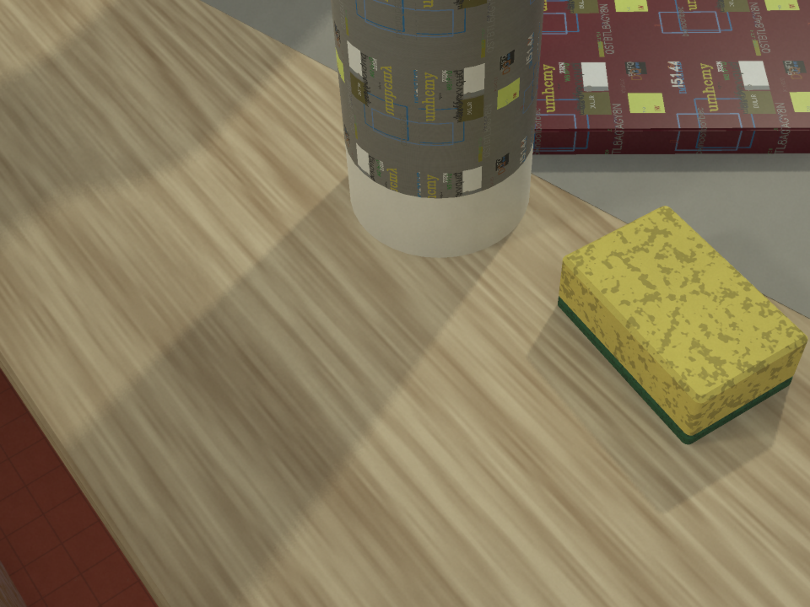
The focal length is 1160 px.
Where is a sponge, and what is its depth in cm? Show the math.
Pixel: (679, 323)
Endpoints: (605, 236), (757, 403)
Span in the image = √((757 − 605)² + (403 − 236)²) = 226 px
Actual span ≈ 9.5 cm
Distance = focal length × actual span ÷ span in the image = 1160 × 9.5 ÷ 226 = 48.8 cm
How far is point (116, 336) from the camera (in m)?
0.52
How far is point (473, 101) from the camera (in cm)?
46.8
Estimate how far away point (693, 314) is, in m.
0.47
